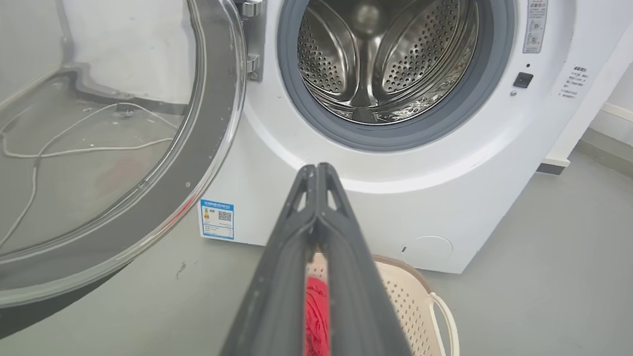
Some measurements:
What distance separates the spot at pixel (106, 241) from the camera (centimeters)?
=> 29.5 centimeters
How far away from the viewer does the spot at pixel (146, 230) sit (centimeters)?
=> 31.3 centimeters
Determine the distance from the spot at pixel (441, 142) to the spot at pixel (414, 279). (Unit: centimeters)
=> 24.8 centimeters
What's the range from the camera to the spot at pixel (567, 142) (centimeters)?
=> 105.2 centimeters
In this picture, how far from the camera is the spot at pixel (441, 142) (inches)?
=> 19.8 inches
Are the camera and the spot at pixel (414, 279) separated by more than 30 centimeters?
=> Yes
